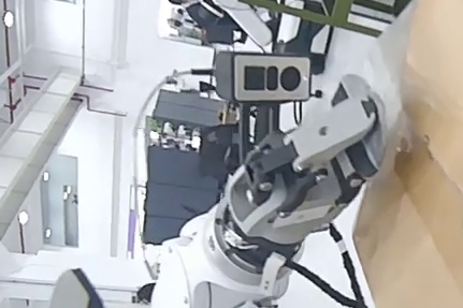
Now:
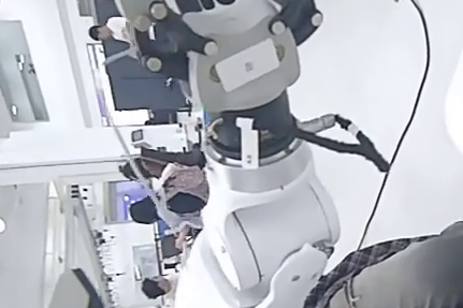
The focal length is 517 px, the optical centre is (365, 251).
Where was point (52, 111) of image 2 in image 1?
[82, 238]
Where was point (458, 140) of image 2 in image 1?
hidden
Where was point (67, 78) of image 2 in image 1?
[104, 212]
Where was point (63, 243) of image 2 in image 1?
out of view
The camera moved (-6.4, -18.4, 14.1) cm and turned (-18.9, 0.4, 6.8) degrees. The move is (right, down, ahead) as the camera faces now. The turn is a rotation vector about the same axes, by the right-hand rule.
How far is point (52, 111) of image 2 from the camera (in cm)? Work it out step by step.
In image 1: (82, 238)
Lens distortion: too large to triangulate
Estimated depth ≈ 572.8 cm
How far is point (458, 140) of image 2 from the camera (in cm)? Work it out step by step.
In image 1: hidden, so can't triangulate
Estimated depth ≈ 49.6 cm
